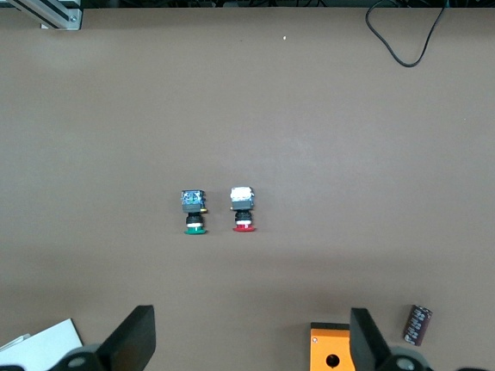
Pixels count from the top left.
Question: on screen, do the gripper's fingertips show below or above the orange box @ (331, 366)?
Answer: above

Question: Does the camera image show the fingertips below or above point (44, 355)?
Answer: above

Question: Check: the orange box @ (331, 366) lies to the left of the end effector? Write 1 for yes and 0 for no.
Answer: 0

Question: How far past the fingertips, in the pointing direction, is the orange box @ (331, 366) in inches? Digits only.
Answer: 13.6

